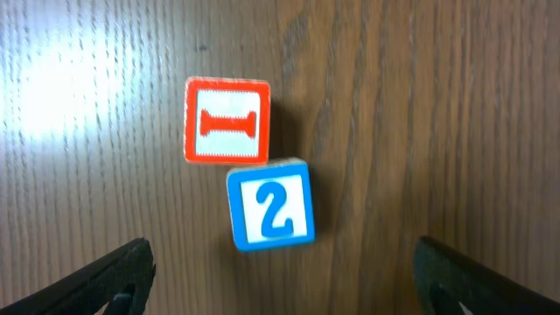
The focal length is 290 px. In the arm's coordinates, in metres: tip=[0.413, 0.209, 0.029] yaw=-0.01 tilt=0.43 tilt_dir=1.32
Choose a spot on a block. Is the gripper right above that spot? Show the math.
Block: at (269, 188)
Where the gripper would land: (274, 251)
Error right in the picture ≈ -0.002 m
Error up in the picture ≈ 0.023 m
Picture right, in the arm's axes = (cos(yaw), sin(yaw)) = (cos(-0.01), sin(-0.01)) = (1.000, -0.010)
Picture up, in the arm's axes = (-sin(yaw), cos(yaw)) = (0.010, 1.000)
Move = error right × picture right + error up × picture up = -0.002 × (1.000, -0.010) + 0.023 × (0.010, 1.000) = (-0.002, 0.023) m
New position = tip + move = (0.413, 0.209) + (-0.002, 0.023) = (0.411, 0.232) m
Length of the move = √((-0.002)² + 0.023²) = 0.023 m
Lined up (within 0.02 m)? 0.023 ≥ 0.02, so no
